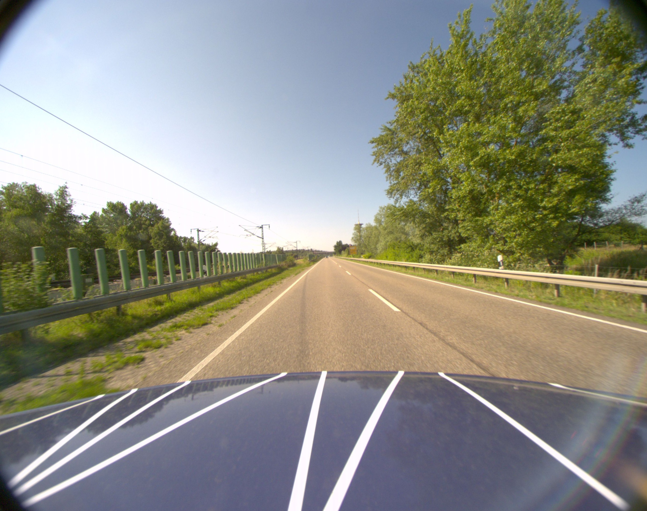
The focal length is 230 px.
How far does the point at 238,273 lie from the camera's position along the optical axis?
1405 cm

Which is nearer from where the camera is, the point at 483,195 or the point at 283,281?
the point at 283,281

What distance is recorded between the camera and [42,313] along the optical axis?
455 centimetres

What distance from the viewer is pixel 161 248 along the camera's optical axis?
64.5m

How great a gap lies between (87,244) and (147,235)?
116 ft

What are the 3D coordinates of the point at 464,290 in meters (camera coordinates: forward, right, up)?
(9.75, 6.00, -1.40)

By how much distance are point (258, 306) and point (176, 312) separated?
2.63 m

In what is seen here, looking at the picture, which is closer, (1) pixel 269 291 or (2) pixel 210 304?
(2) pixel 210 304

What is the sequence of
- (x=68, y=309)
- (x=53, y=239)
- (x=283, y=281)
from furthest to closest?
(x=53, y=239) > (x=283, y=281) > (x=68, y=309)

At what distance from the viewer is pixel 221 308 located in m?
7.57

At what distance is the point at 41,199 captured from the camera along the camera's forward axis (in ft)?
106

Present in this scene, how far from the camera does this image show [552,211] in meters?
13.6

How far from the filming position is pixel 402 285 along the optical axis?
1207 centimetres

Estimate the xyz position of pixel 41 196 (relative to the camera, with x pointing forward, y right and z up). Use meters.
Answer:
(32.56, -40.64, 8.85)

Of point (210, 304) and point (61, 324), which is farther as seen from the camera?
point (210, 304)

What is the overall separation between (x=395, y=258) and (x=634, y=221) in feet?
74.4

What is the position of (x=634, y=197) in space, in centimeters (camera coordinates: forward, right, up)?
(2253, 3071, 601)

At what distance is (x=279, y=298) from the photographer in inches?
361

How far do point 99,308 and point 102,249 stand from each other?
1915 inches

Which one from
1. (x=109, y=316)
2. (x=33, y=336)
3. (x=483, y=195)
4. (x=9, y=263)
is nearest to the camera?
(x=33, y=336)

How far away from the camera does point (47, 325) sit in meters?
4.46

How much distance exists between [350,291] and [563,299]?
7.46m

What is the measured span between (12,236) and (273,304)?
4549cm
